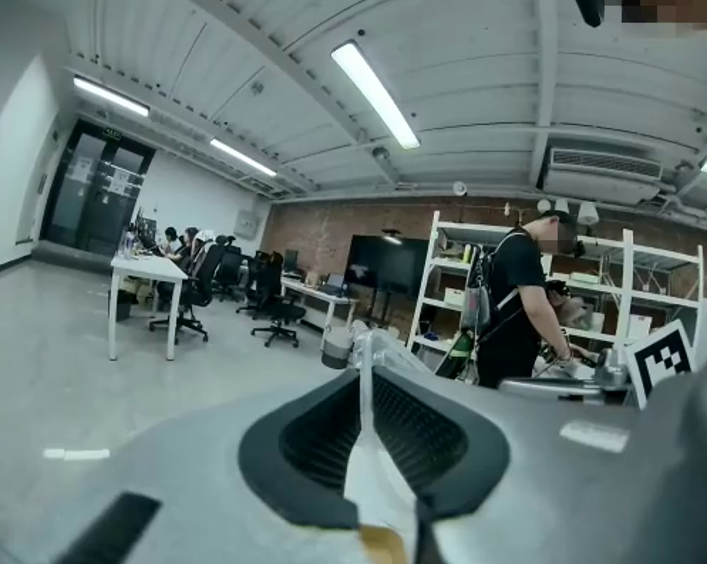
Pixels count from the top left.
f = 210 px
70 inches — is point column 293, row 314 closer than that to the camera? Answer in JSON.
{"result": false}
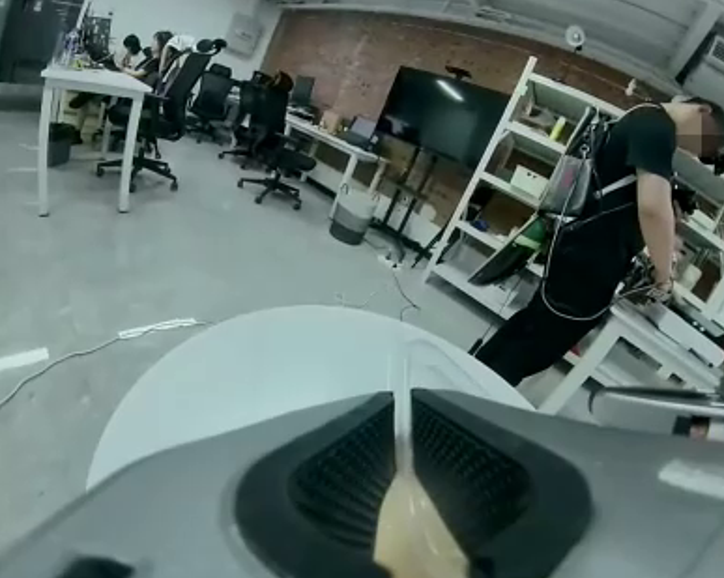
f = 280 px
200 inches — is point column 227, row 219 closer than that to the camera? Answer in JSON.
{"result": true}
